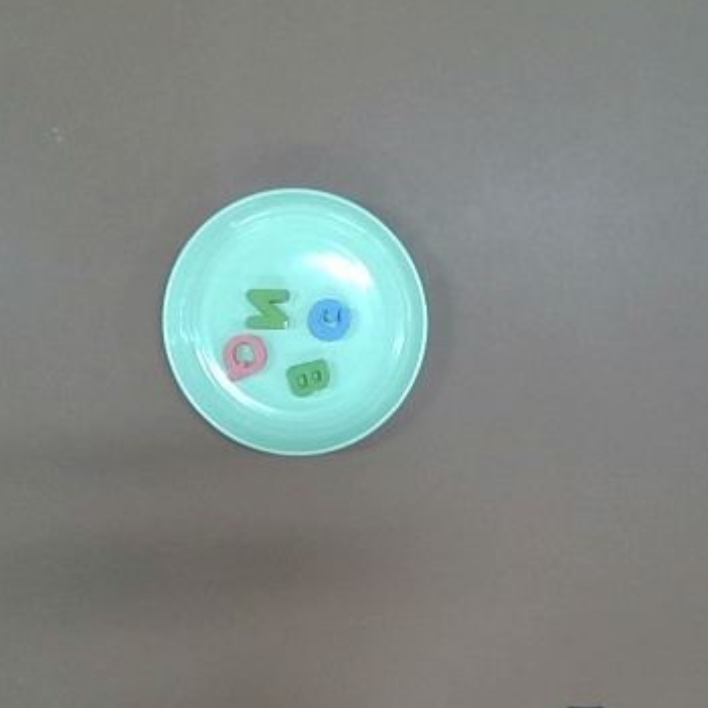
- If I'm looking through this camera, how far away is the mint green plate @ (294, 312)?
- The camera is 60.7 centimetres from the mint green plate @ (294, 312).
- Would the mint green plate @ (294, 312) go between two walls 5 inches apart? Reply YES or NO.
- NO
